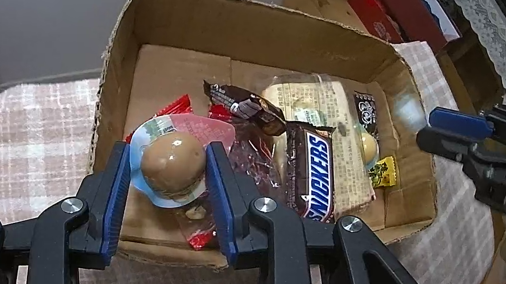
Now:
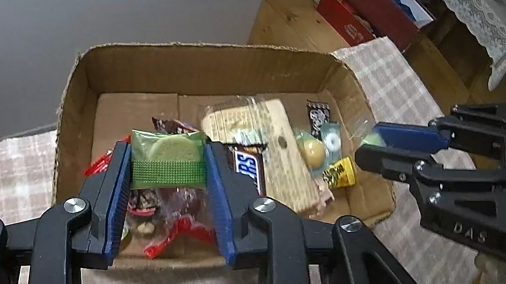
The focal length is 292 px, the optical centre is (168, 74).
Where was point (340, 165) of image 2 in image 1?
[384, 164]
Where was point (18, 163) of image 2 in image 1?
[33, 116]
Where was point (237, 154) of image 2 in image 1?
[308, 135]
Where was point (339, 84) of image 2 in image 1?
[393, 79]
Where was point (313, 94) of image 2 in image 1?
[363, 84]
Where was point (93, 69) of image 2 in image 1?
[144, 12]
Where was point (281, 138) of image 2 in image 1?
[341, 124]
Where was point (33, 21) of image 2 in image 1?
out of view
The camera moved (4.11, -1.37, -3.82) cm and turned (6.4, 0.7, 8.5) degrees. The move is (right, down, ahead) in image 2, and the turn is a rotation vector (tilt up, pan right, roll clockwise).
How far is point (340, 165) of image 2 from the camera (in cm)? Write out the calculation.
Same point in image 1: (384, 164)
Lens distortion: too large to triangulate
Estimated depth ≈ 23.4 cm
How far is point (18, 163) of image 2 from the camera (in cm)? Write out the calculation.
Same point in image 1: (33, 116)
Lens distortion: too large to triangulate
Estimated depth ≈ 23.2 cm
